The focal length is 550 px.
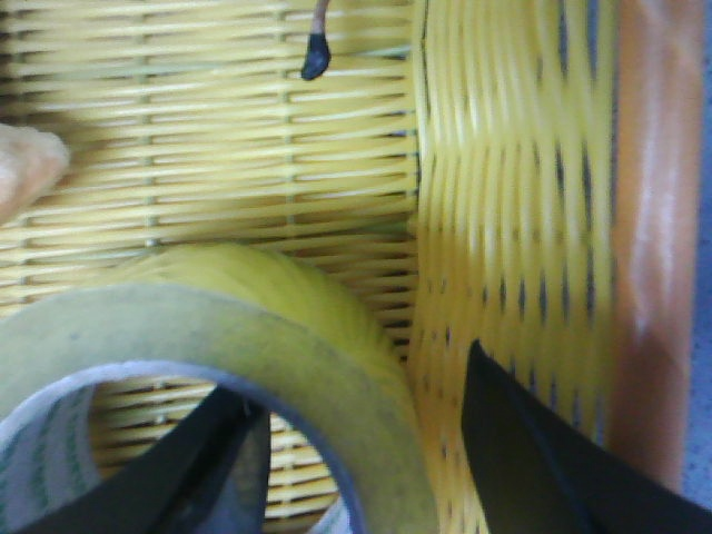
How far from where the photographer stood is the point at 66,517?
0.208 ft

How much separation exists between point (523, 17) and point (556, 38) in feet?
0.04

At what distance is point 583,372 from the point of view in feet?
0.33

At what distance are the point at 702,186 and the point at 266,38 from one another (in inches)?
5.12

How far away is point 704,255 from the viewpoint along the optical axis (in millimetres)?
160

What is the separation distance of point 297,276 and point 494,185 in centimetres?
5.2

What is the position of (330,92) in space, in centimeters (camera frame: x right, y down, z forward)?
(-0.6, -4.5, 15.3)

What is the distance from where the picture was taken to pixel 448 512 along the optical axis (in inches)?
5.50

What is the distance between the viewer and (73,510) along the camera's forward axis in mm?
65

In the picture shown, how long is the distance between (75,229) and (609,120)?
0.14 meters

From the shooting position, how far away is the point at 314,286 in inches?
5.33

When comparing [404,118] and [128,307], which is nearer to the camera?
[128,307]

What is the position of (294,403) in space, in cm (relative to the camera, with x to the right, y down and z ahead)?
(-1.1, 2.8, 10.4)

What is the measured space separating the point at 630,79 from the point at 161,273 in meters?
0.10

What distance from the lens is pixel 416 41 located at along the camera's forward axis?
0.493 ft

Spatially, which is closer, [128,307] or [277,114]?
[128,307]

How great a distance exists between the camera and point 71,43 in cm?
15.2

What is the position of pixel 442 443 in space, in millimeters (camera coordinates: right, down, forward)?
(23, 49, 144)

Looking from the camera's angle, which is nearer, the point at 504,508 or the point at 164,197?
the point at 504,508

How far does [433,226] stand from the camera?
14.8cm

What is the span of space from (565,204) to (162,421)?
0.13m
